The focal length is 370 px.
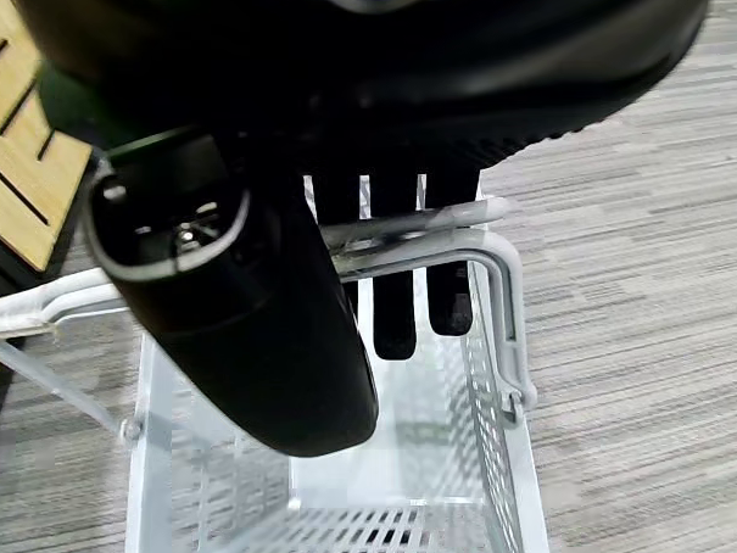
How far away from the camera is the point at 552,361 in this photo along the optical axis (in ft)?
2.275

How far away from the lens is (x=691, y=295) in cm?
76.9

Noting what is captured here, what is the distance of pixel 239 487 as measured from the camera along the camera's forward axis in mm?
315

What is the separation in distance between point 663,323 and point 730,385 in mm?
144

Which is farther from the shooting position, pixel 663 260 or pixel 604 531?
pixel 663 260

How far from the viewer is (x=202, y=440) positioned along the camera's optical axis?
0.919ft

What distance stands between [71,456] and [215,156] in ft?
2.704

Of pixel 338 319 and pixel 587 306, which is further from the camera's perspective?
pixel 587 306

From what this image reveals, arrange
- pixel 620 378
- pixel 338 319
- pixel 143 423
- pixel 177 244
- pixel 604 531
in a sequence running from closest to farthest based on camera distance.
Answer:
pixel 177 244, pixel 338 319, pixel 143 423, pixel 604 531, pixel 620 378

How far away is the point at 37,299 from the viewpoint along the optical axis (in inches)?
6.85

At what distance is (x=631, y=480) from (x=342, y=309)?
27.75 inches

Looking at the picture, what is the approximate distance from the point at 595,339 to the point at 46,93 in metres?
0.839

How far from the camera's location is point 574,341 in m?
0.717

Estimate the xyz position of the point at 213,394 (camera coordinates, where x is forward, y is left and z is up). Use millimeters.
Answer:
(73, 31, -24)

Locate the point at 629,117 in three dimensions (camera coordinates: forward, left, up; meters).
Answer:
(1.235, -0.863, 0.526)

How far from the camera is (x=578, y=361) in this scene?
0.690 meters

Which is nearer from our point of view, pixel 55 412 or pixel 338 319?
pixel 338 319

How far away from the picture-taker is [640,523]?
52.5 cm

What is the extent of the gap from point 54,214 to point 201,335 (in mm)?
1131

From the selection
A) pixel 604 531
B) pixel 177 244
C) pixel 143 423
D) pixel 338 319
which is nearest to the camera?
pixel 177 244

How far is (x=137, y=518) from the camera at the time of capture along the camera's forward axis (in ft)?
0.760

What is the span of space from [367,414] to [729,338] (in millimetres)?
918

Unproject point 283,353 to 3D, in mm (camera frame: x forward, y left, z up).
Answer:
(70, 16, -15)
